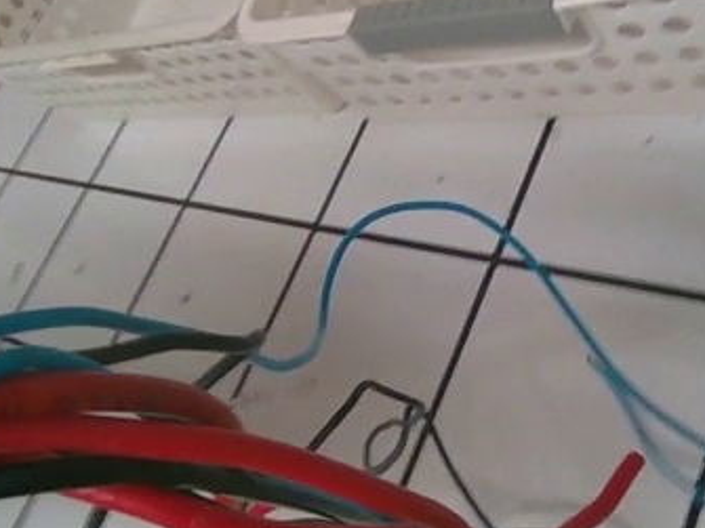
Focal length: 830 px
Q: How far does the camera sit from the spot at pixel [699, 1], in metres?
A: 0.226 metres
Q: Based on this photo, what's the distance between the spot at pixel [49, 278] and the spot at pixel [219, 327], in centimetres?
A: 15.6 centimetres
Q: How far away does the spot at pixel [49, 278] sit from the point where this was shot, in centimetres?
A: 49.6 centimetres
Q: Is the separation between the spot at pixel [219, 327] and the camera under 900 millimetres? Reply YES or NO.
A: YES
